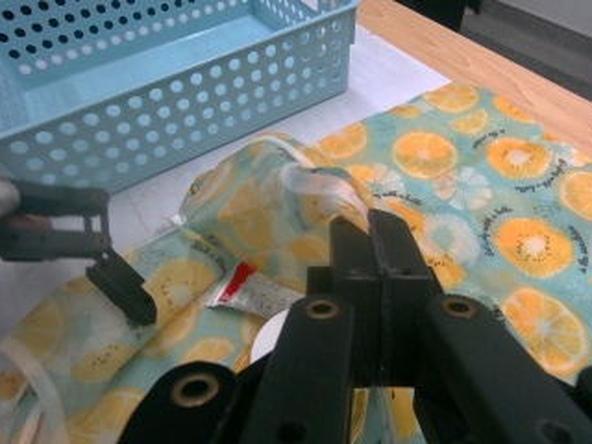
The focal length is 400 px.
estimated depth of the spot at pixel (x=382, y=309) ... 8.0 cm
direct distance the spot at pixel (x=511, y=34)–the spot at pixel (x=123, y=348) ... 181.6 cm
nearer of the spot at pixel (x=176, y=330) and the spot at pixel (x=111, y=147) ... the spot at pixel (x=176, y=330)
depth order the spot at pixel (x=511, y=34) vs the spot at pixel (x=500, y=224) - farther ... the spot at pixel (x=511, y=34)
